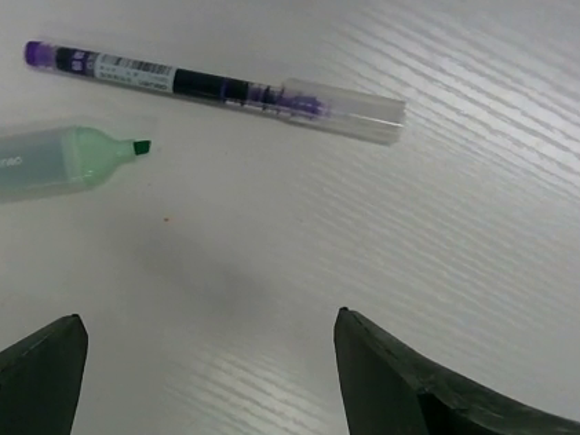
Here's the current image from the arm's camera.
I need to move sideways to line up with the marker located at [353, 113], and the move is 5.0 cm right.
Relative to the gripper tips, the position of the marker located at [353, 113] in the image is higher.
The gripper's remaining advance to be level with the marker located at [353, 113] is 8.3 cm.
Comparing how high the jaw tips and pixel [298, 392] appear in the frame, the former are higher.
